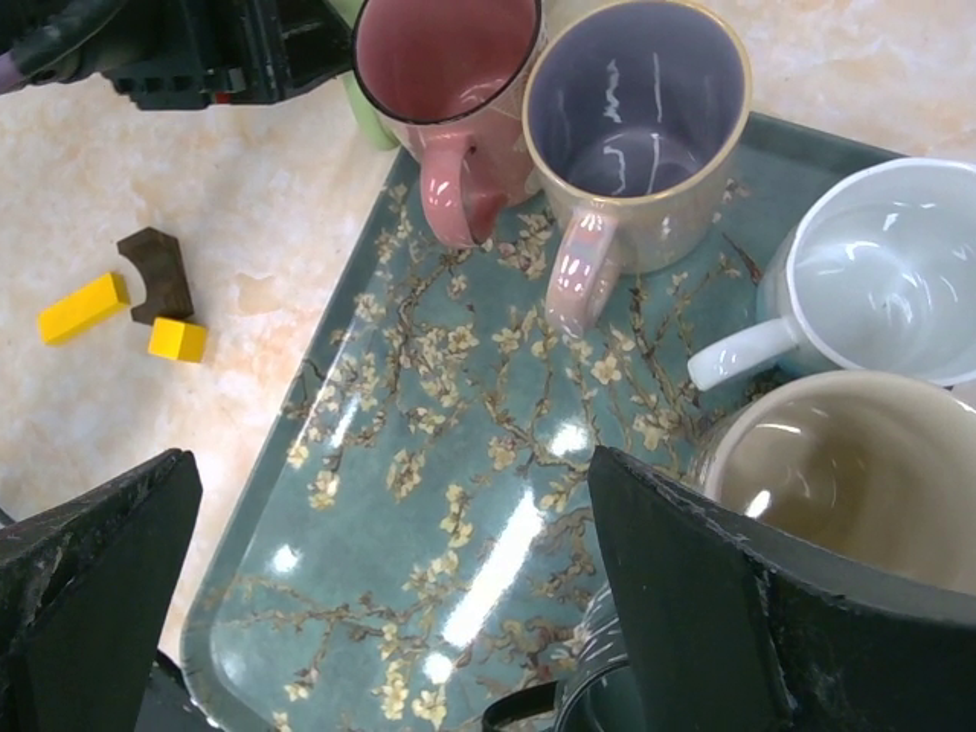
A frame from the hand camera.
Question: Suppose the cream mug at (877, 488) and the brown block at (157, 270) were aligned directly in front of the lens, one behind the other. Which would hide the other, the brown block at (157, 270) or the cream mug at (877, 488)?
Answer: the cream mug

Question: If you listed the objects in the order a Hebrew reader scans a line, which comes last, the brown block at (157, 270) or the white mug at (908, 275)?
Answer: the brown block

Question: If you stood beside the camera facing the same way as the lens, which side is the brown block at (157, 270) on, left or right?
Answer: left

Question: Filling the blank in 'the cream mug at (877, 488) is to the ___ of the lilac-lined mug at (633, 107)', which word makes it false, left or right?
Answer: left

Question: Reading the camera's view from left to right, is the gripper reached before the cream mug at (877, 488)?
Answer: yes

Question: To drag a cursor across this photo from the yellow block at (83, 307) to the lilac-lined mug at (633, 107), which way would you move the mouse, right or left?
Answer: right

